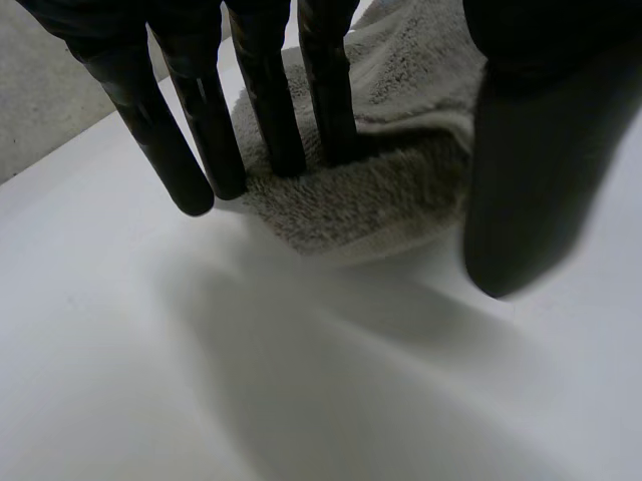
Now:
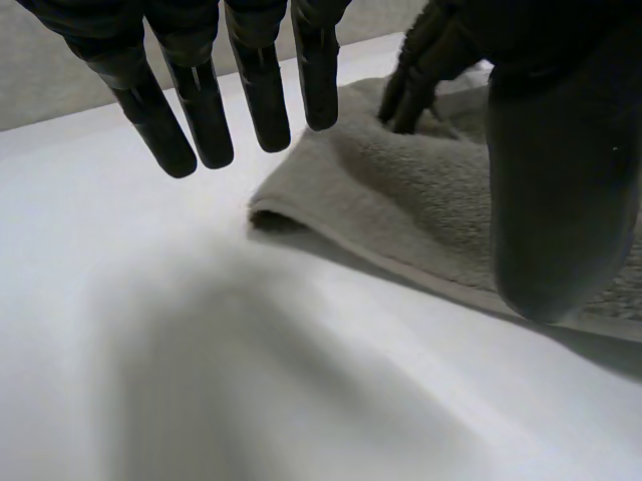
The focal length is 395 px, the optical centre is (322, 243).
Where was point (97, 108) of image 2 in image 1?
[106, 118]
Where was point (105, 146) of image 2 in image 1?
[135, 154]
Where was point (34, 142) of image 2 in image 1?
[57, 174]
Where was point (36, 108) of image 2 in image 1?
[44, 137]
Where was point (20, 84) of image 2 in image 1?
[19, 115]
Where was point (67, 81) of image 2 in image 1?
[65, 97]
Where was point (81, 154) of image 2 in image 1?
[113, 171]
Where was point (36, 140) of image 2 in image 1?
[58, 171]
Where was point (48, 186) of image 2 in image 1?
[94, 217]
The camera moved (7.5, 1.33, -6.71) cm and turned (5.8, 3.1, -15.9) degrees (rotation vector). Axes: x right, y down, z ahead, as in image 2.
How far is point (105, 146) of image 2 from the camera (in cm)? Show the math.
Same point in image 1: (135, 154)
Lens distortion: small
With the camera's turn undone = (135, 154) rotated by (-5.8, -3.1, 15.9) degrees = (140, 143)
Shift in x = 140 - 105 = 35 px
Pixels from centre = 140 - 322 = -182 px
Depth = (focal length * move right - pixels from centre * move ahead) / shift = (395 * 7.5 - (-182) * (-6.71)) / 35 = (2962.5 - 1221.22) / 35 = 1741.28 / 35 = 49.8 cm
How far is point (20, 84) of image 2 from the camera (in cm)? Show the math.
Same point in image 1: (19, 115)
Lens distortion: small
With the camera's turn undone = (19, 115) rotated by (-5.8, -3.1, 15.9) degrees = (39, 73)
Shift in x = 39 - 20 = 19 px
Pixels from centre = 39 - 322 = -283 px
Depth = (focal length * move right - pixels from centre * move ahead) / shift = (395 * 7.5 - (-283) * (-6.71)) / 19 = (2962.5 - 1898.93) / 19 = 1063.57 / 19 = 56.0 cm
